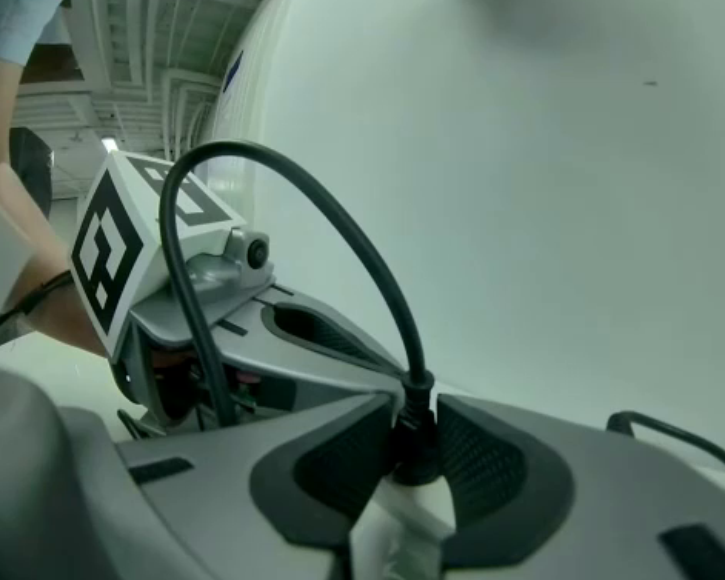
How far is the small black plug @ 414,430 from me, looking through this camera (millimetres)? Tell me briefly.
The small black plug @ 414,430 is at a depth of 96 mm.

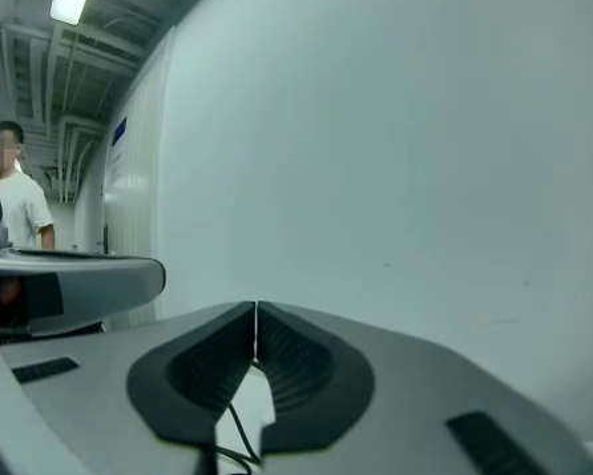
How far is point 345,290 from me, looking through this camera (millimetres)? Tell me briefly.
Point 345,290 is at a depth of 283 mm.

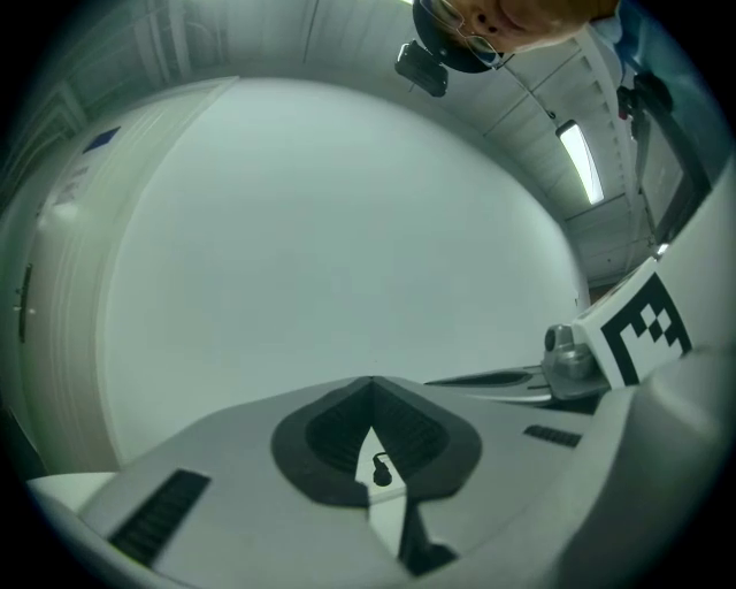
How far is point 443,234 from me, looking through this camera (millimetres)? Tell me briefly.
Point 443,234 is at a depth of 436 mm.

